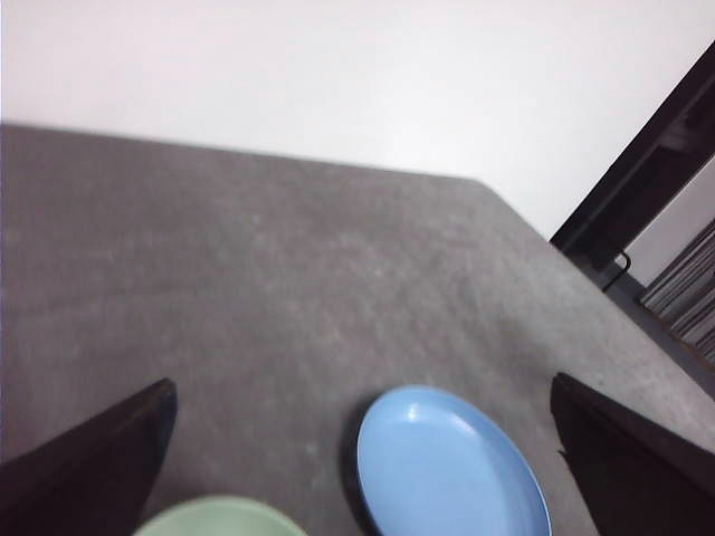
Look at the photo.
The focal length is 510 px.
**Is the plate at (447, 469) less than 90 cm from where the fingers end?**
yes

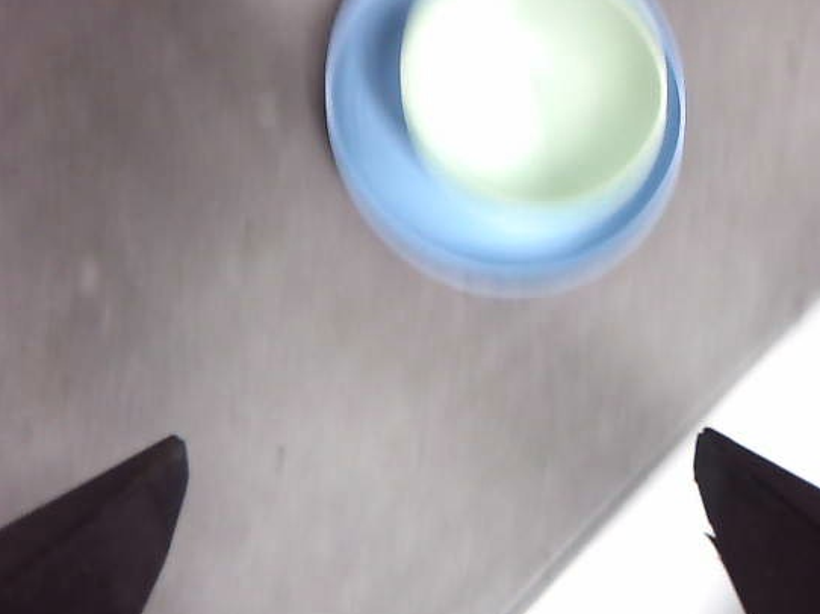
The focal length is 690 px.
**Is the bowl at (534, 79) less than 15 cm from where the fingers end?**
no

